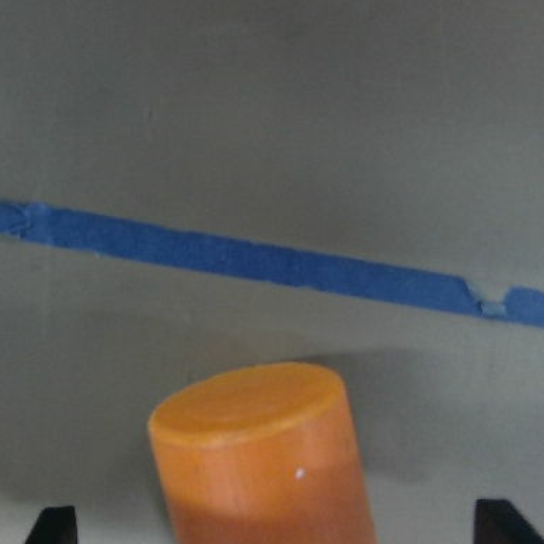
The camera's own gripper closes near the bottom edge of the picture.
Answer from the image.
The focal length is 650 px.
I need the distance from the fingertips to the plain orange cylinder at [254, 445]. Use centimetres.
3.7cm.
